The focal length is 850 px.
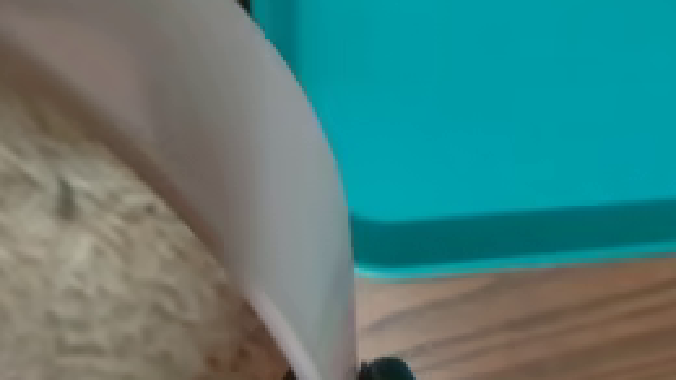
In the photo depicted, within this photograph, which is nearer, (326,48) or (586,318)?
(326,48)

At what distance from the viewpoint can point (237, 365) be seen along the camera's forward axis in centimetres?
12.9

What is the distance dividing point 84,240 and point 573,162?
0.707 ft

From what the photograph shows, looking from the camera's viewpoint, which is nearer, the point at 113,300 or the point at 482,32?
the point at 113,300

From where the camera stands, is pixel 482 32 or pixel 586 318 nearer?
pixel 482 32

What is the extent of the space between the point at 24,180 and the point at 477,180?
0.200 m

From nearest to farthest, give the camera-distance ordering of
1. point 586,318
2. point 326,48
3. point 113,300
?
point 113,300, point 326,48, point 586,318

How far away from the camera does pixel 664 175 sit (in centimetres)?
31.4

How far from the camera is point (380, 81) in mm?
279

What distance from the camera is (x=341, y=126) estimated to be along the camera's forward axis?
28.3cm

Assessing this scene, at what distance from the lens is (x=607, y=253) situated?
0.307m

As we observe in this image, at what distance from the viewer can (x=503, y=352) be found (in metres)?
0.339

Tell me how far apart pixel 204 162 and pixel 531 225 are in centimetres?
24.1

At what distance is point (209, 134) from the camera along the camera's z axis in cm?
8.5

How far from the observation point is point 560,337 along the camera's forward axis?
0.341 metres

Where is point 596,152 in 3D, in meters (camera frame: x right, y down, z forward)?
(0.094, -0.014, 0.304)

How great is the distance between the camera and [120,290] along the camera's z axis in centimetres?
13.0

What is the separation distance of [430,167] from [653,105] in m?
0.085

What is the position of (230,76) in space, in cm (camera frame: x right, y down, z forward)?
(-1.2, -1.3, 9.6)

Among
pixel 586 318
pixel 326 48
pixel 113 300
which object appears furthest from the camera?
pixel 586 318

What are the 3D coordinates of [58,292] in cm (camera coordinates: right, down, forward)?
(-4.3, 1.5, 13.3)
